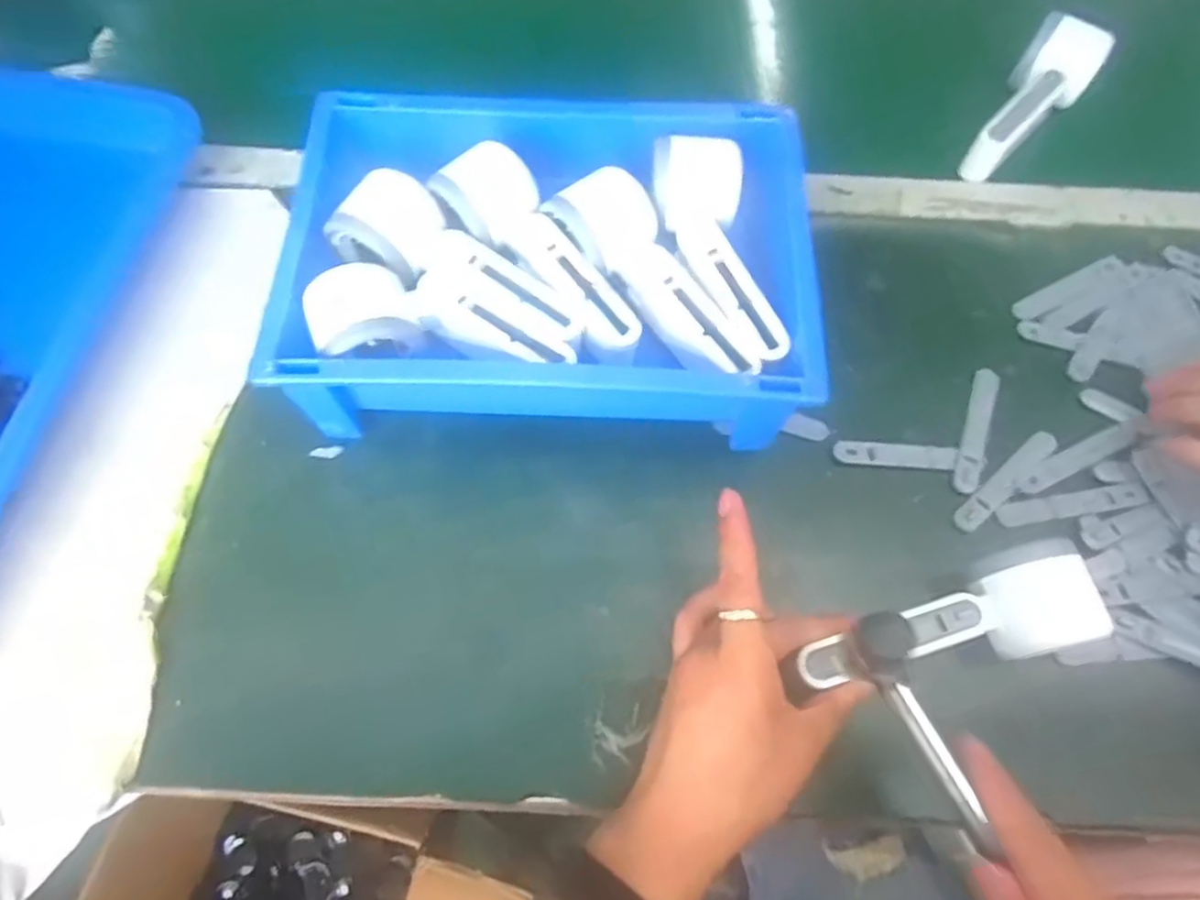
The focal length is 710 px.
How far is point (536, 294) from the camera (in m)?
0.399
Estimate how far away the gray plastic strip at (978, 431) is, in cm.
45.5
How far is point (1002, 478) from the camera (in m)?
0.433
